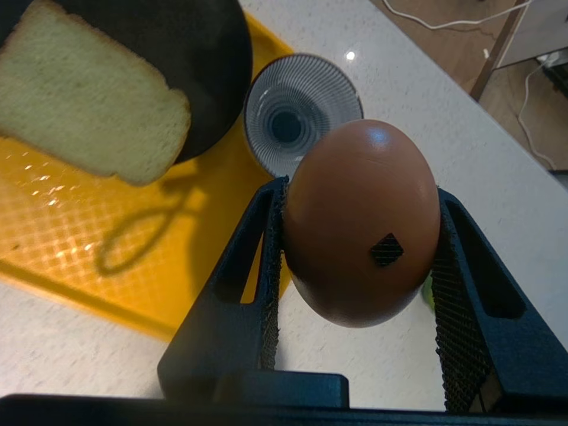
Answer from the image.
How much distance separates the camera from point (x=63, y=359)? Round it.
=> 34 cm.
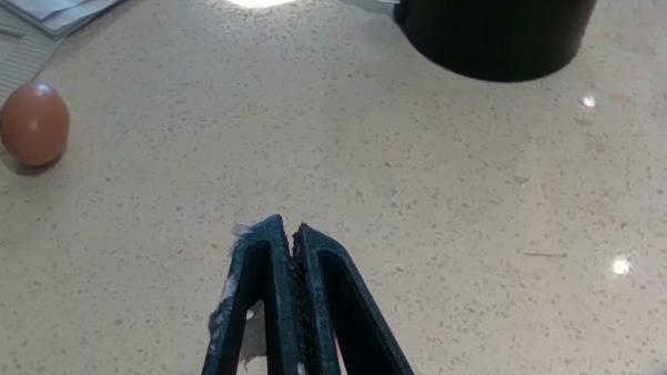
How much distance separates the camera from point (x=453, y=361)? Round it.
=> 39 cm.
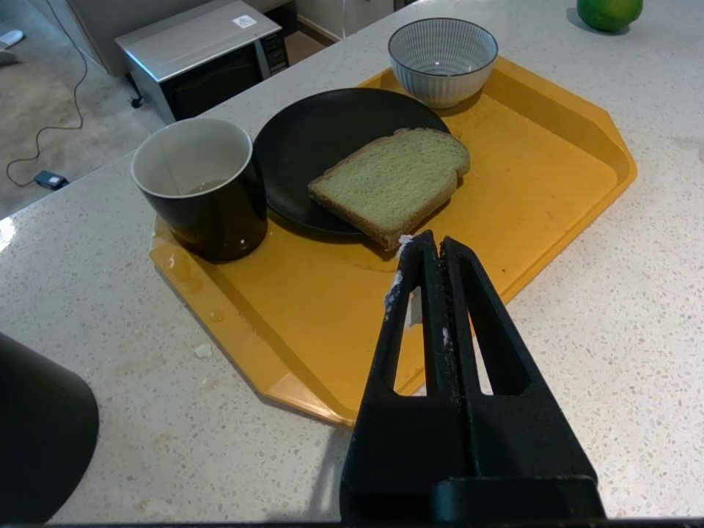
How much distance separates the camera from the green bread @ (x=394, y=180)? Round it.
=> 43 cm.
